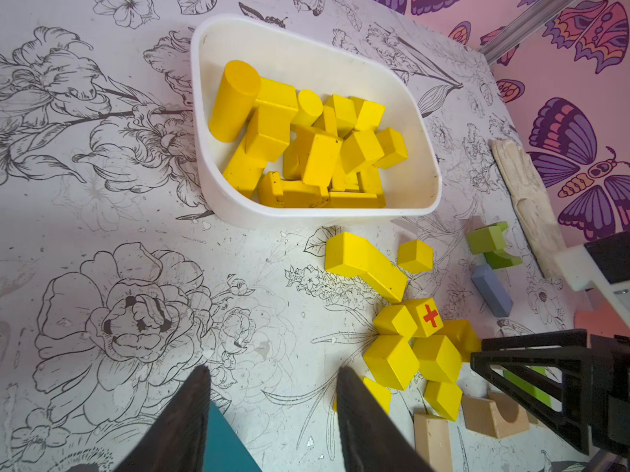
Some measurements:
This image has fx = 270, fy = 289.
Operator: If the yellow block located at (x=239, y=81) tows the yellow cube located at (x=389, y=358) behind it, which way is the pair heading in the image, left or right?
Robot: left
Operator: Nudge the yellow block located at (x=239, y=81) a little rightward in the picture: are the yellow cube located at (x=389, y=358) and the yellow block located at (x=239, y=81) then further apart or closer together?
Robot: closer together
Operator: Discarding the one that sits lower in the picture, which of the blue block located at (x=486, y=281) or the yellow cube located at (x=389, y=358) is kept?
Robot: the blue block
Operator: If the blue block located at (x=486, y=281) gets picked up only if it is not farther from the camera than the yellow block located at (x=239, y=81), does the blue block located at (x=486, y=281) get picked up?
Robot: no
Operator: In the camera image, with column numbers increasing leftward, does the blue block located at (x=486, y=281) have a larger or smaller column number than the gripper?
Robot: smaller
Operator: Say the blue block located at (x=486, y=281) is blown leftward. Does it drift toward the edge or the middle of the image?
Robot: the middle
